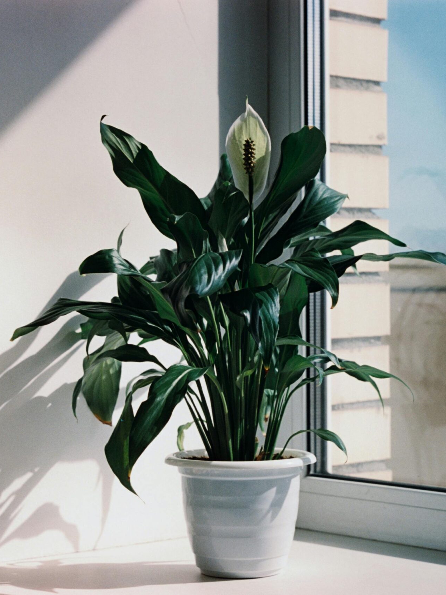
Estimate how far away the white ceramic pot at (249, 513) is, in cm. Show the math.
Edges: (165, 461), (315, 461)
Actual size ≈ 22.6 cm
Size in pixels = 315 − 165 = 150 px
Focal length ≈ 820 px
Depth = focal length × actual size / size in pixels = 820 × 22.6 / 150 = 123.5 cm
